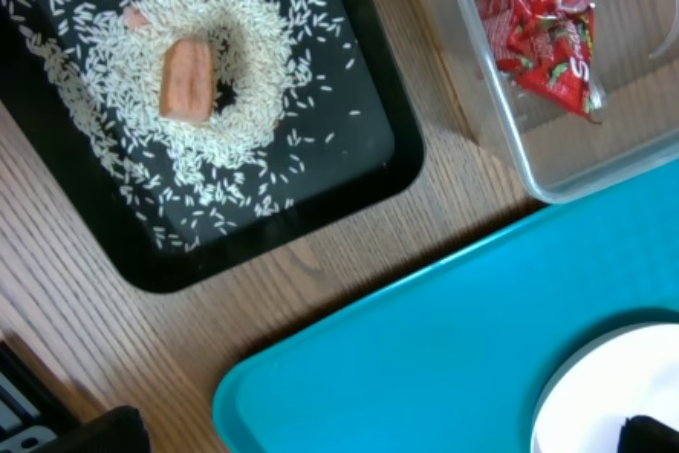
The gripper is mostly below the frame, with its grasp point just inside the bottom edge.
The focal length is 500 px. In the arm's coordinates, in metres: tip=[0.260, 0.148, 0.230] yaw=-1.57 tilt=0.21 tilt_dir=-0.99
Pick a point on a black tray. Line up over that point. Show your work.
Black tray: at (349, 179)
Where the gripper would land: (319, 188)
Offset right in the image ~ 0.019 m
Offset up in the image ~ 0.005 m
Image right, in the arm's axes = (cos(yaw), sin(yaw)) = (cos(-1.57), sin(-1.57)) = (0.001, -1.000)
Image up, in the arm's axes = (-sin(yaw), cos(yaw)) = (1.000, 0.001)
Move = offset right * image right + offset up * image up = 0.019 * (0.001, -1.000) + 0.005 * (1.000, 0.001) = (0.005, -0.019) m
Target = tip + move = (0.260, 0.148) + (0.005, -0.019) = (0.265, 0.129) m
Length of the move = sqrt(0.005**2 + (-0.019)**2) = 0.01965 m
Lined up before the move (within 0.02 m)? 0.01965 < 0.02, so yes
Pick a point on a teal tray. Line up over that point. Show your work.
Teal tray: at (373, 415)
Where the gripper would land: (319, 188)
Offset right in the image ~ 0.035 m
Offset up in the image ~ -0.177 m
Image right, in the arm's axes = (cos(yaw), sin(yaw)) = (cos(-1.57), sin(-1.57)) = (0.001, -1.000)
Image up, in the arm's axes = (-sin(yaw), cos(yaw)) = (1.000, 0.001)
Move = offset right * image right + offset up * image up = 0.035 * (0.001, -1.000) + (-0.177) * (1.000, 0.001) = (-0.177, -0.035) m
Target = tip + move = (0.260, 0.148) + (-0.177, -0.035) = (0.083, 0.113) m
Length of the move = sqrt((-0.177)**2 + (-0.035)**2) = 0.180 m
Lined up before the move (within 0.02 m)? 0.180 >= 0.02, so no
